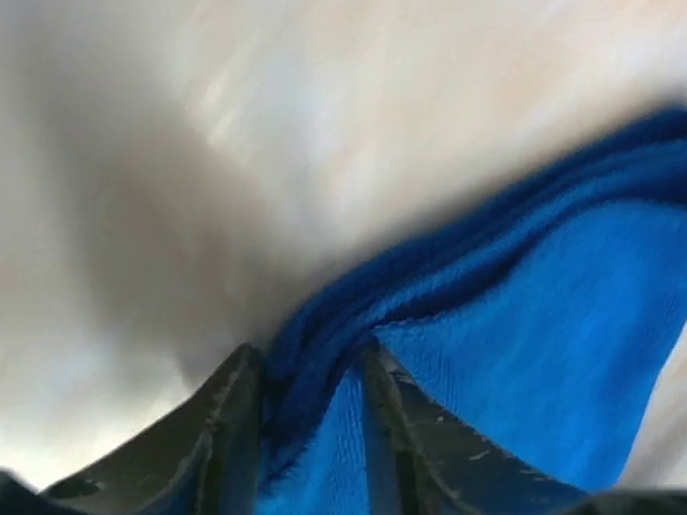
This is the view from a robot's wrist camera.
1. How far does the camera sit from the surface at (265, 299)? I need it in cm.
roughly 13.9 cm
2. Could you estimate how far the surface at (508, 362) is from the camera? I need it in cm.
roughly 18.9 cm
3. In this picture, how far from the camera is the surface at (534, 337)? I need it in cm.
roughly 18.9 cm
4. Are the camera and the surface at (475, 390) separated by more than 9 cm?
yes
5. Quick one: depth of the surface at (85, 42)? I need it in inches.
roughly 3.7 in
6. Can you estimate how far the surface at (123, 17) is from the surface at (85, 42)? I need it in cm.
roughly 0.6 cm
